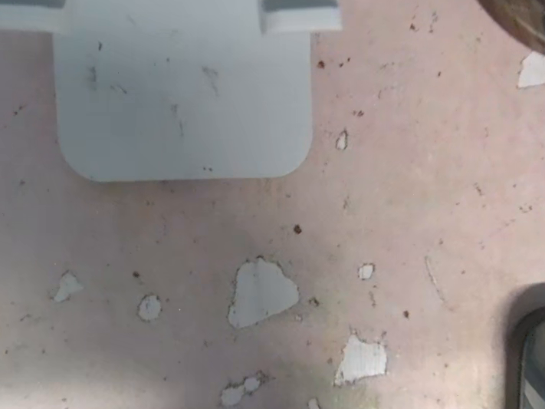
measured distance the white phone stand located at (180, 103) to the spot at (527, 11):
3.8 inches
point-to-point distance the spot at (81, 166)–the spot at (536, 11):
5.0 inches
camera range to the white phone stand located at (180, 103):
5.4 inches
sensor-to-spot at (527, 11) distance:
5.5 inches
